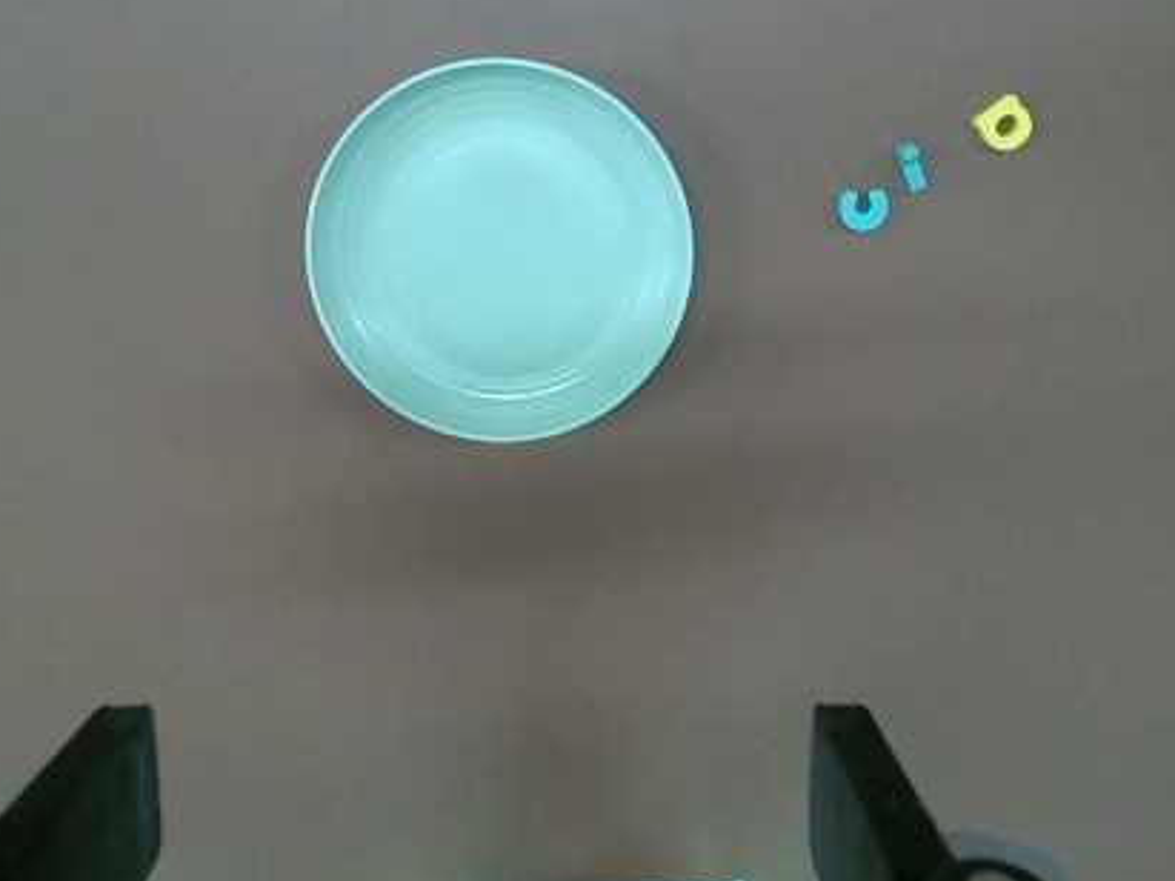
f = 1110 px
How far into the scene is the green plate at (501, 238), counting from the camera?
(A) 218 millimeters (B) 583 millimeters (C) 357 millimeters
B
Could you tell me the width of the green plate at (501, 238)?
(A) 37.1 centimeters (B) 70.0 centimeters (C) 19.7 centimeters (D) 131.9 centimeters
C
